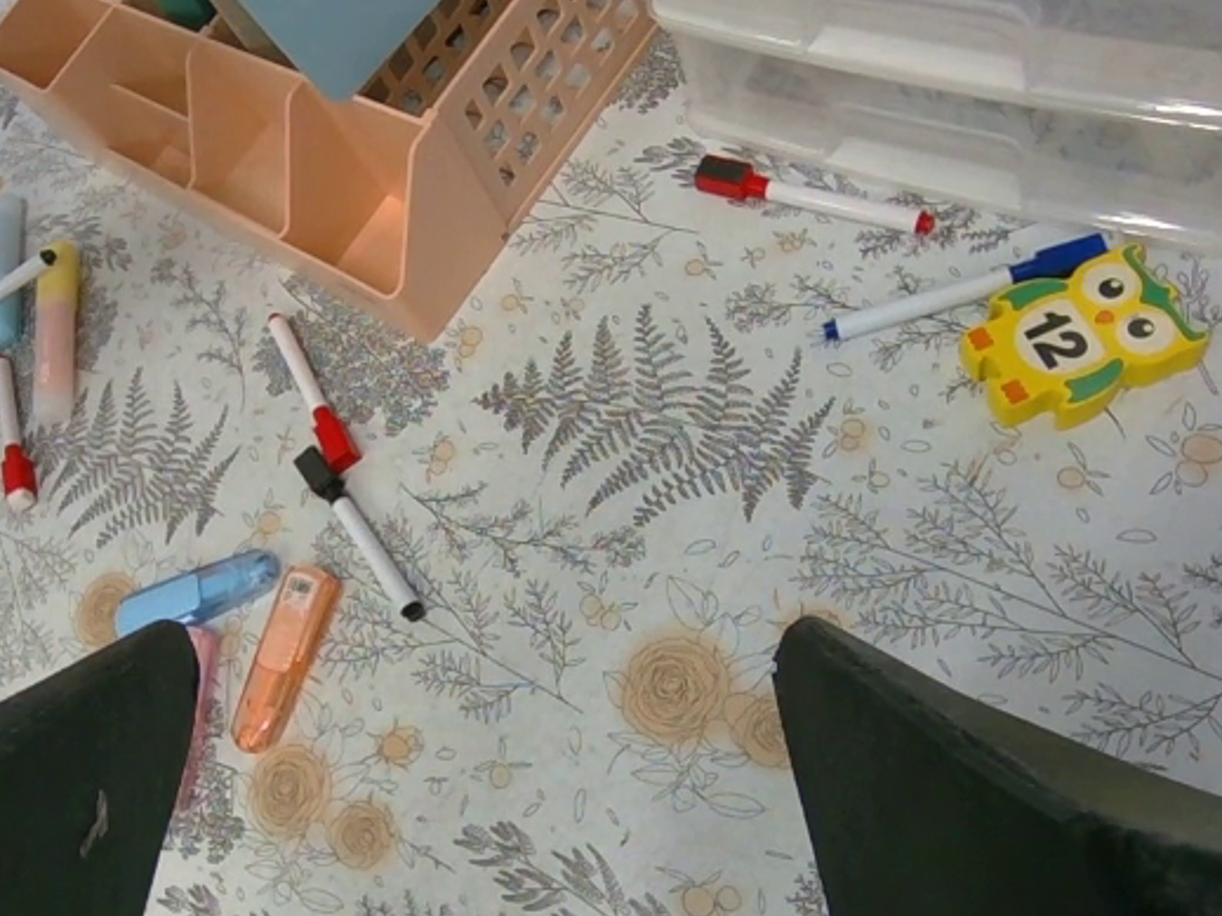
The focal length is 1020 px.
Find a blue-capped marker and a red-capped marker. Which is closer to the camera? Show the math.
Blue-capped marker: at (1058, 257), depth ≈ 38.2 cm
Red-capped marker: at (726, 175), depth ≈ 45.2 cm
Compare the depths: 38.2 < 45.2
Closer: blue-capped marker
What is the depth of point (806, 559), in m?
0.39
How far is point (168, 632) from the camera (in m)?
0.14
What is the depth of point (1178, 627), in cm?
33.6
